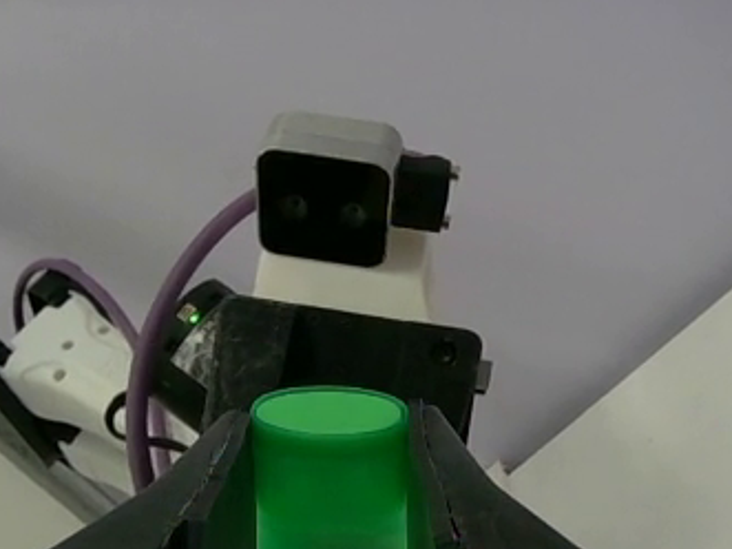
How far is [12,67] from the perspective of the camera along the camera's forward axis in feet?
2.37

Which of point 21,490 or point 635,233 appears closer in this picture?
point 635,233

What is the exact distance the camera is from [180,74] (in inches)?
28.33

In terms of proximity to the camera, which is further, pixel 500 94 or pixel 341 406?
pixel 500 94

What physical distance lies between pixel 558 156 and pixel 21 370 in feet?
1.49

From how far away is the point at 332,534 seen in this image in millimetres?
128

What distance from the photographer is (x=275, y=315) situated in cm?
25.2

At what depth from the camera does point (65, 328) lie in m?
0.49

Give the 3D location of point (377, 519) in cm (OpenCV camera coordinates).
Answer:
(0.2, 3.6, 12.9)

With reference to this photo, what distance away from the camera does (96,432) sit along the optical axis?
49.2 centimetres

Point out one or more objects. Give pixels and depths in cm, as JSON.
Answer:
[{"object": "green cap", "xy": [332, 485], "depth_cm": 12.6}]

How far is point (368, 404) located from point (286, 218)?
139 mm

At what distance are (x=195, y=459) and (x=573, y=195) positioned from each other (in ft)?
2.17

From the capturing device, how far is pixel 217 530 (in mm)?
96

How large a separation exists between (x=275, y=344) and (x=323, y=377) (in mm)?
19

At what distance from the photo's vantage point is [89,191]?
756 millimetres

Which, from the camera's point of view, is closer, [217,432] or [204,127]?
[217,432]

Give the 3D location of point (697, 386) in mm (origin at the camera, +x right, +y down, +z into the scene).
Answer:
(249, 84, 651)
